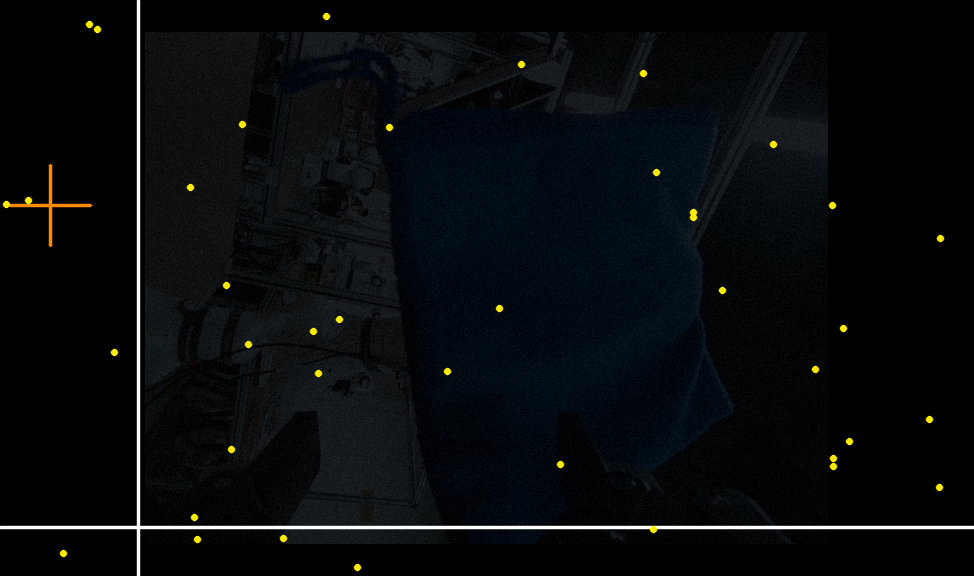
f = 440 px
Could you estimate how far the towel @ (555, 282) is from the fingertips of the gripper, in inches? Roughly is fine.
Distance is 3 in.
